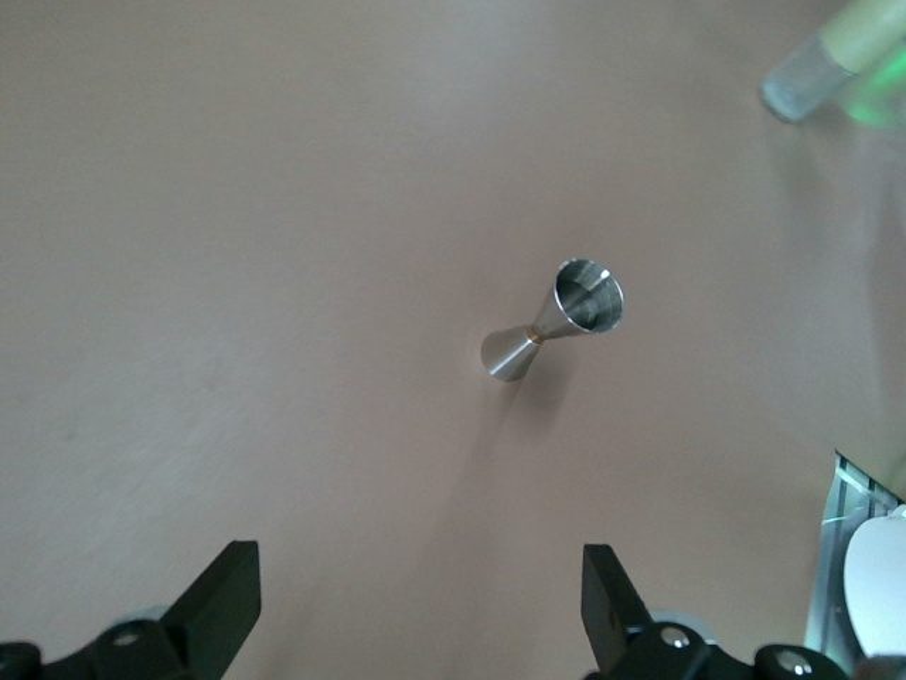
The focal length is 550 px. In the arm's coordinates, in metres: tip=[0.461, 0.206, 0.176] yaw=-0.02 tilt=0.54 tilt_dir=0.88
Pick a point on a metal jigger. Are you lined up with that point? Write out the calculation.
Metal jigger: pixel (583, 305)
Going straight down, the gripper lands at: (334, 544)
Error right in the picture ~ 0.136 m
Error up in the picture ~ 0.140 m
Picture right, in the arm's axes = (cos(yaw), sin(yaw)) = (cos(-0.02), sin(-0.02)) = (1.000, -0.020)
Picture up, in the arm's axes = (-sin(yaw), cos(yaw)) = (0.020, 1.000)
Move = error right * picture right + error up * picture up = 0.136 * (1.000, -0.020) + 0.140 * (0.020, 1.000) = (0.139, 0.137) m
New position = tip + move = (0.461, 0.206) + (0.139, 0.137) = (0.600, 0.343) m
Length of the move = sqrt(0.139**2 + 0.137**2) = 0.195 m
Lined up (within 0.02 m)? 0.195 >= 0.02, so no
